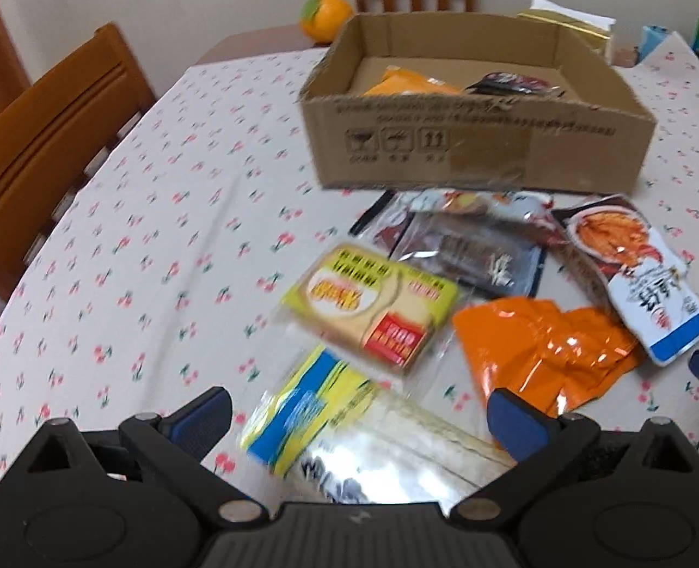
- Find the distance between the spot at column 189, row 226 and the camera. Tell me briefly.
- It's roughly 0.304m from the lens.
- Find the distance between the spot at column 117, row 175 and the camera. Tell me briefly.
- It's roughly 0.378m from the lens.
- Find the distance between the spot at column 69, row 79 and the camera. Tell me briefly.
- It's roughly 0.409m from the lens.
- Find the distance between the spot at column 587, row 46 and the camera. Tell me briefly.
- It's roughly 0.303m from the lens.
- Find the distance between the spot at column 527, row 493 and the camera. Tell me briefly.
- It's roughly 0.061m from the lens.
